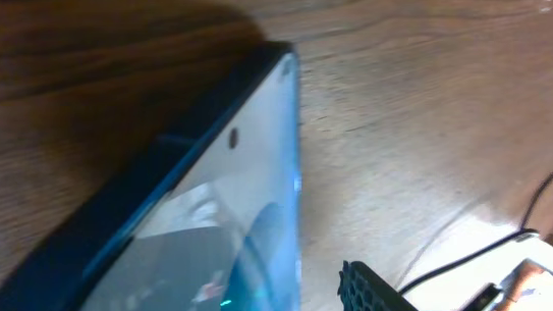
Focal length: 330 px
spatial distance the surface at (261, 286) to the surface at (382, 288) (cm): 4.0
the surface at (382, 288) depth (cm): 7.4
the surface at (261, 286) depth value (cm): 10.0
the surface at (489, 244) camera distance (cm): 37.5
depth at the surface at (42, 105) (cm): 6.3
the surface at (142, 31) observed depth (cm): 6.7
